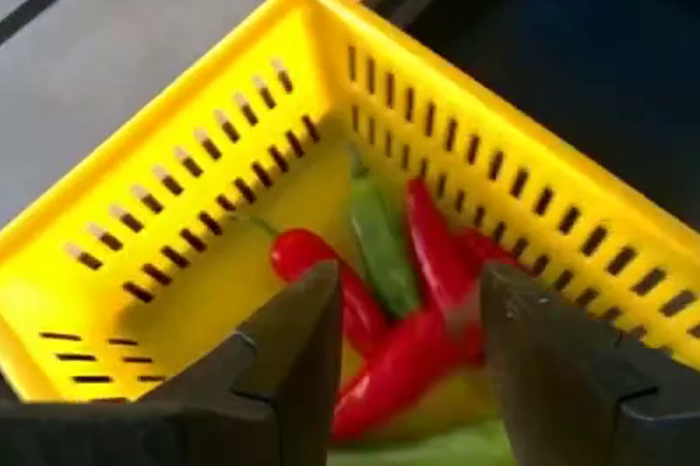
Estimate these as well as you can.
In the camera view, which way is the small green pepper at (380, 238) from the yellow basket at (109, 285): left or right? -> right
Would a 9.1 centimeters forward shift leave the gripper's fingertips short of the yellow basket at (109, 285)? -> no
